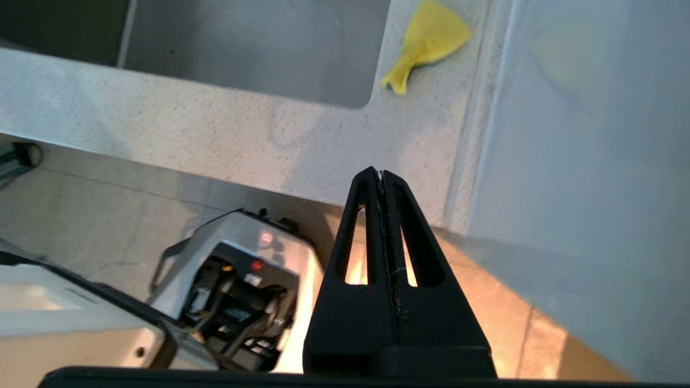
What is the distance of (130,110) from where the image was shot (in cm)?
37.0

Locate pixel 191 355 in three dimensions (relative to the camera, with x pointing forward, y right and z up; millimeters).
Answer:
(369, -166, -169)

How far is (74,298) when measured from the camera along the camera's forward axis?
34.7 centimetres

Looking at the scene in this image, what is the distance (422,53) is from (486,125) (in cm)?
8.6

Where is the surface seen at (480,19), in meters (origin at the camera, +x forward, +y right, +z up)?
(0.315, 0.123, 0.162)

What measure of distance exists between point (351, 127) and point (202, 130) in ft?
0.514

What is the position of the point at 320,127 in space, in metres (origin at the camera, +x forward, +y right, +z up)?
(0.346, -0.026, 0.069)

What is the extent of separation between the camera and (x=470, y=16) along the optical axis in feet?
1.034

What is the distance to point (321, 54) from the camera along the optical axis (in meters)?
0.563

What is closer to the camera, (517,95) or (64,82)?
(517,95)

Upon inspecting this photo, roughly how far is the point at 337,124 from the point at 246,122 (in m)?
0.095

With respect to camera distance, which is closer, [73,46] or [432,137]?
[432,137]

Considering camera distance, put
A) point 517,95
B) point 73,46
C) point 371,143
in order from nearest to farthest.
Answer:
point 517,95
point 371,143
point 73,46

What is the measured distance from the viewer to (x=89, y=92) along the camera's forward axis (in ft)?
1.229

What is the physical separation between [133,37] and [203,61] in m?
0.141

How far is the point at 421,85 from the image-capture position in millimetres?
328

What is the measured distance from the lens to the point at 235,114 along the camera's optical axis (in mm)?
356

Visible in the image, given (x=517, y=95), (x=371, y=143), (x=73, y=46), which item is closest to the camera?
(x=517, y=95)

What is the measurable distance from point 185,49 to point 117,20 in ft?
0.398

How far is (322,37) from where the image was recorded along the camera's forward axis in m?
0.556

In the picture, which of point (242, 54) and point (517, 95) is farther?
point (242, 54)

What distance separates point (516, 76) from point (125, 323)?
43.0 cm

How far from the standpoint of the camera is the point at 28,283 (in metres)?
0.338
